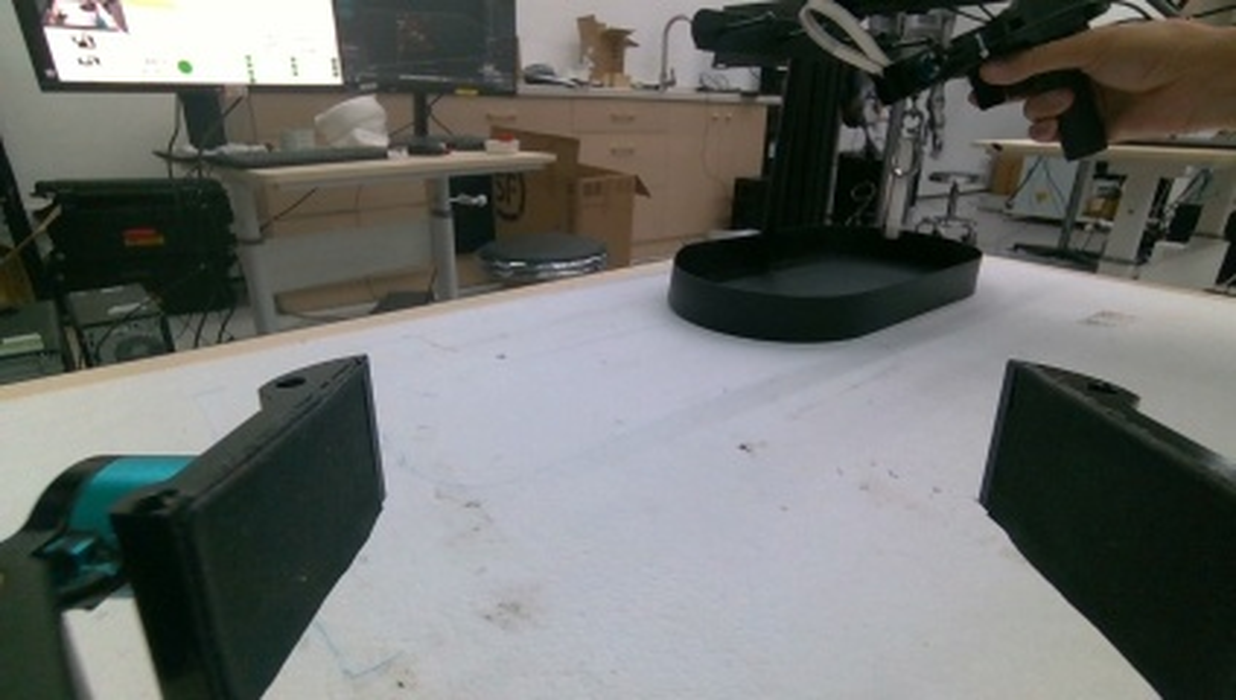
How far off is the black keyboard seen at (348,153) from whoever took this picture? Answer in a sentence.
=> Along the camera's viewing axis, the black keyboard seen at (348,153) is 1.470 m out.
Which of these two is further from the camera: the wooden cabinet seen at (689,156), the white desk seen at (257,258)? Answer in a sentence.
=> As for the wooden cabinet seen at (689,156) and the white desk seen at (257,258), the farther away is the wooden cabinet.
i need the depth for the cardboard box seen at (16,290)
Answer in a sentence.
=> The distance from the camera to the cardboard box seen at (16,290) is 1.911 m.
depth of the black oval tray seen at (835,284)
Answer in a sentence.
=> In this image, the depth of the black oval tray seen at (835,284) is roughly 0.518 m.
